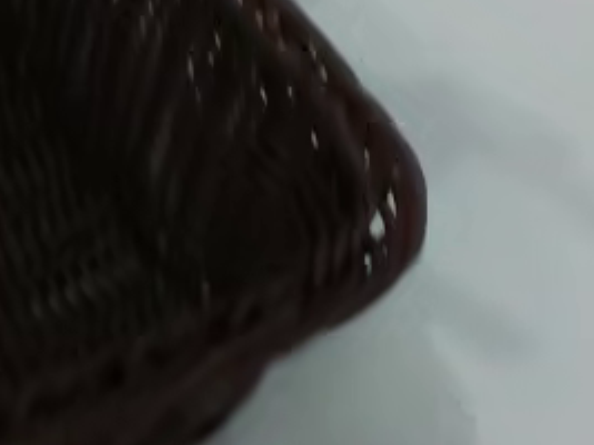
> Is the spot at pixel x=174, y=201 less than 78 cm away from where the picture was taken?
Yes.
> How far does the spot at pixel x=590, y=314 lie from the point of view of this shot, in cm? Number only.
40.4
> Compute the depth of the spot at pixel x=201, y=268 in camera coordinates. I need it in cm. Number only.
38.3
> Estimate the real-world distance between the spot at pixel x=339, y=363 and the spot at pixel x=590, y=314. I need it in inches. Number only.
3.1
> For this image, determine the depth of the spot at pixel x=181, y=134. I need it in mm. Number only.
377
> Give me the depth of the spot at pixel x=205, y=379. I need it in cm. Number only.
27.9
